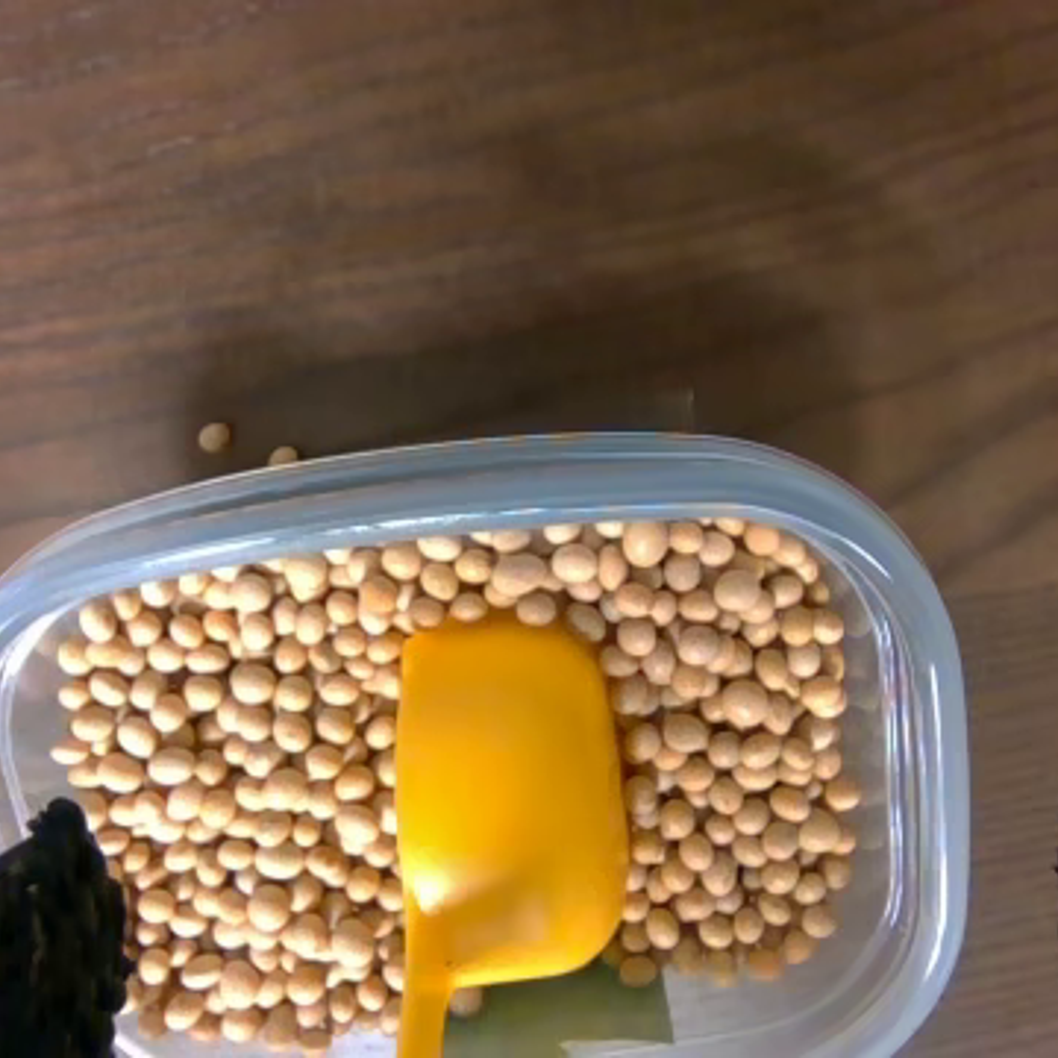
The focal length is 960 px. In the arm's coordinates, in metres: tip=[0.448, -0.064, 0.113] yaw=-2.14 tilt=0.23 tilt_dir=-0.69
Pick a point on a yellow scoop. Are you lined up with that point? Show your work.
Yellow scoop: pixel (512, 818)
Going straight down, the gripper lands at: (542, 662)
Error right in the image ≈ -0.005 m
Error up in the image ≈ -0.023 m
Image right, in the arm's axes = (cos(yaw), sin(yaw)) = (cos(-2.14), sin(-2.14)) = (-0.539, -0.842)
Image up, in the arm's axes = (-sin(yaw), cos(yaw)) = (0.842, -0.539)
Move = error right × image right + error up × image up = -0.005 × (-0.539, -0.842) + (-0.023) × (0.842, -0.539) = (-0.017, 0.017) m
Goal = tip + move = (0.448, -0.064) + (-0.017, 0.017) = (0.431, -0.047) m
Distance to move = √((-0.017)² + 0.017²) = 0.024 m
Lined up (within 0.02 m)? 0.024 ≥ 0.02, so no
